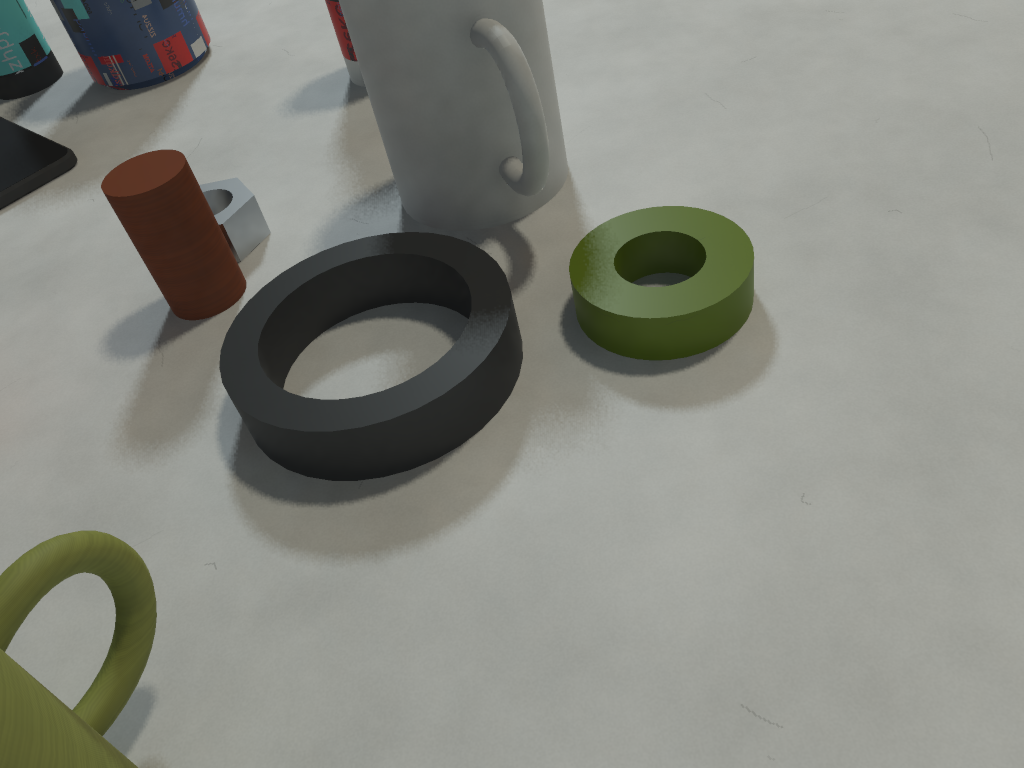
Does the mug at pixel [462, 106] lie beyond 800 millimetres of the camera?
No.
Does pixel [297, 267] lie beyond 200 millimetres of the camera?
Yes.
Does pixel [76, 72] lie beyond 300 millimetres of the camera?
Yes.
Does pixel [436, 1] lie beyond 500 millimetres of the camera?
No.
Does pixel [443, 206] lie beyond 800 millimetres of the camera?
No.
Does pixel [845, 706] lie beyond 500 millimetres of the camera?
No.
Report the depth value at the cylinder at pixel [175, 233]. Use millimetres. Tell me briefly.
From where the picture was taken, the cylinder at pixel [175, 233] is about 336 millimetres away.
